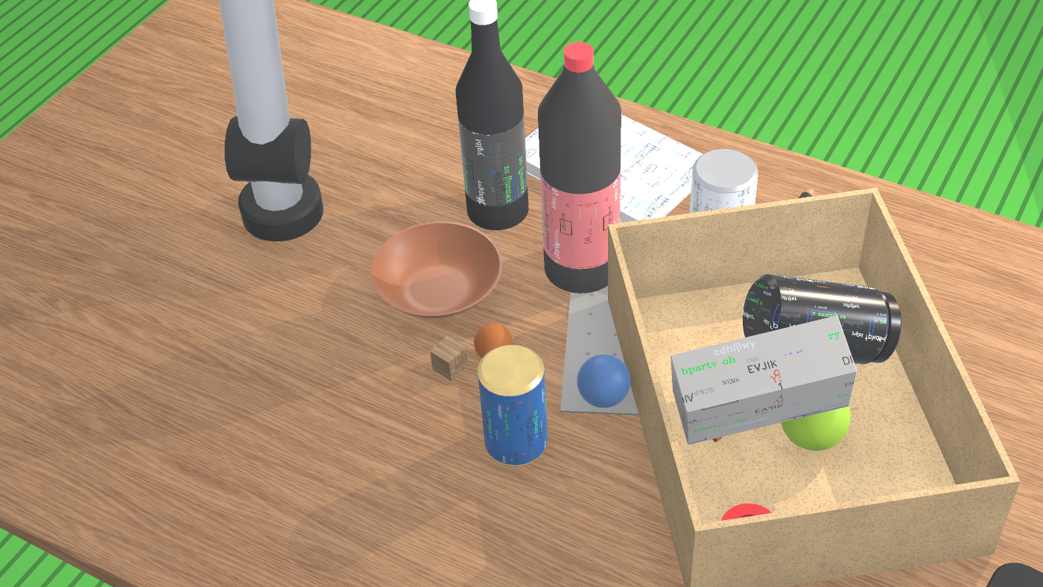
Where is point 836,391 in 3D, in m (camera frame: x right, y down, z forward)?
(0.302, 0.094, 1.344)

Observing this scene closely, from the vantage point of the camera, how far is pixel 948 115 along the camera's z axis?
3178 millimetres

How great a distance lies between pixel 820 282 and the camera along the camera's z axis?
4.702 feet

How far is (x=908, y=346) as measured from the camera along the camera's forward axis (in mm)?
1487

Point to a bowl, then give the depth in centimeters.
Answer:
[436,269], 164.6 centimeters

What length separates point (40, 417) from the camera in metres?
1.522

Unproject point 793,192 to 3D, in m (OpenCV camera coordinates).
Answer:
(0.334, -0.124, 1.717)

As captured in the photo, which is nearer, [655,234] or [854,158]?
[655,234]

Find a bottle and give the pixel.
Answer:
(579,173)

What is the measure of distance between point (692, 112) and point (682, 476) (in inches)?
80.39

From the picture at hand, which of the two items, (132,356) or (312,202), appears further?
(312,202)

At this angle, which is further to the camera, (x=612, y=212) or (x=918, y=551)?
(x=612, y=212)

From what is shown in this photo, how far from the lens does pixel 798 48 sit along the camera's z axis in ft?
11.065

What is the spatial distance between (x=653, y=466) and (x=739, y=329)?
0.216 m

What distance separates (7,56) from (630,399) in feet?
8.273

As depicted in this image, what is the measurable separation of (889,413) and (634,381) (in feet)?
0.884

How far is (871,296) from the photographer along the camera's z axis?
4.709ft

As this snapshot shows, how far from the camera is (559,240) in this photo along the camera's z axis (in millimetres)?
1562

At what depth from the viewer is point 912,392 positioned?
1.489 metres
